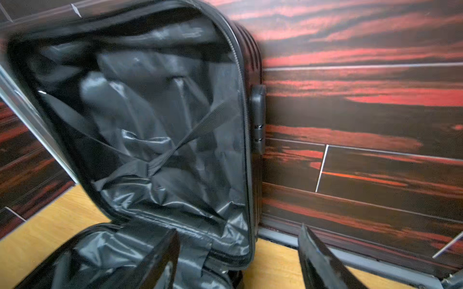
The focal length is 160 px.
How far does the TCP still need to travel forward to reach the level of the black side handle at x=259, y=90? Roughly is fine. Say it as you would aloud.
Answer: One hundred twenty-one millimetres
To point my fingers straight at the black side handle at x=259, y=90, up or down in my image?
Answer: Up
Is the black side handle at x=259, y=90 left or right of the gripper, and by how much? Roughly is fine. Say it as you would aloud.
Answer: Twenty-nine millimetres right
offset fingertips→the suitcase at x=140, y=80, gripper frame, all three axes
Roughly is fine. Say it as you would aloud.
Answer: One hundred fifty-six millimetres left; fifty-five millimetres up; two hundred twenty-six millimetres forward
